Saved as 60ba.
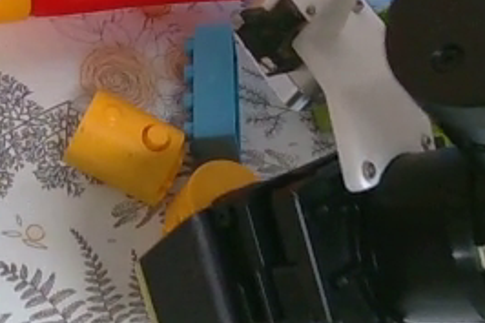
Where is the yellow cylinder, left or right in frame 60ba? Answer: left
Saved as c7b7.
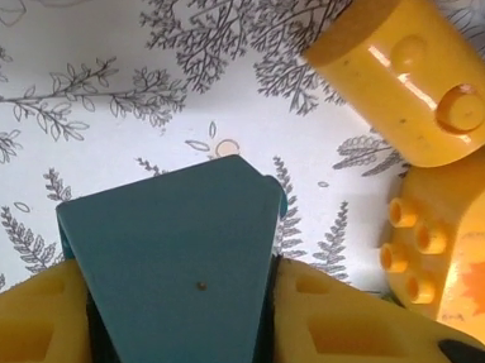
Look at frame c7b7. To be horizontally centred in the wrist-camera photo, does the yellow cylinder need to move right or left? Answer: left
